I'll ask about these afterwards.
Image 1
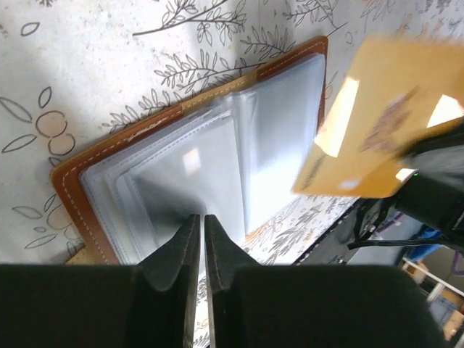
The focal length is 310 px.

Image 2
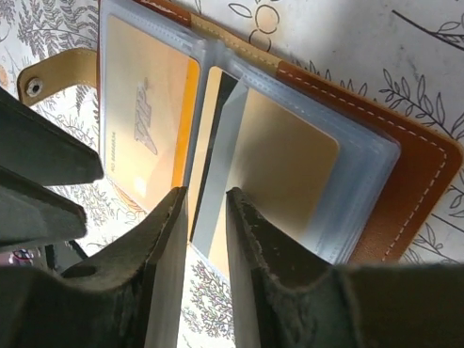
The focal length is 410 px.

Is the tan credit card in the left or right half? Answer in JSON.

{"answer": "left"}

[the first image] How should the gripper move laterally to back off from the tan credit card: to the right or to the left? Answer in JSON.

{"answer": "left"}

